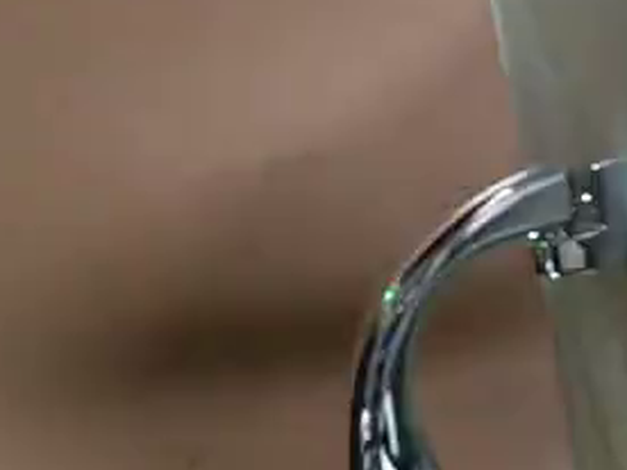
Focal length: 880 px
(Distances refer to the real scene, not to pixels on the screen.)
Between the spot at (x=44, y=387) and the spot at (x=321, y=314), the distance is 0.133 meters.
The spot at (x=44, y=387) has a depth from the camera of 0.410 meters.
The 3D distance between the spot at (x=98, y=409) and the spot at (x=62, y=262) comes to 0.068 meters.
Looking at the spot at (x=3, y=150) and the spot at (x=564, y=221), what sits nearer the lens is the spot at (x=564, y=221).
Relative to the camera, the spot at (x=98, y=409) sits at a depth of 0.406 meters.
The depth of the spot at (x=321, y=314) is 0.375 meters.
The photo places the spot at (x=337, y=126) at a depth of 0.360 meters.
